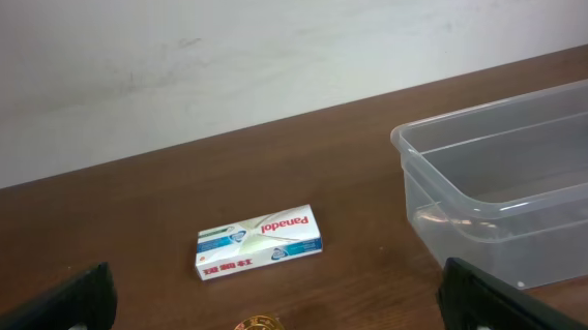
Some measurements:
the container located at column 505, row 159 from gripper fingertips: 33 centimeters
fingertip plane to the box located at column 275, row 237: 19 centimeters
